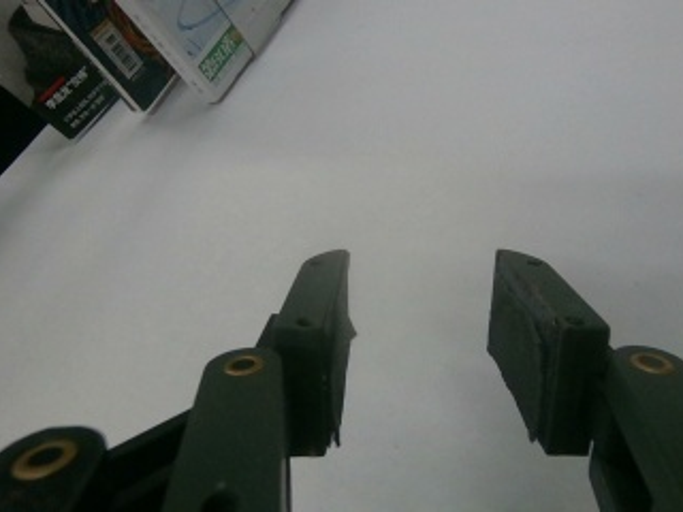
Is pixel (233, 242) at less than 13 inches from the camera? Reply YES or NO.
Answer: YES
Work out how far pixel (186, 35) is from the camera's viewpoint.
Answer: 12.4 inches
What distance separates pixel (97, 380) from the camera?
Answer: 9.3 inches
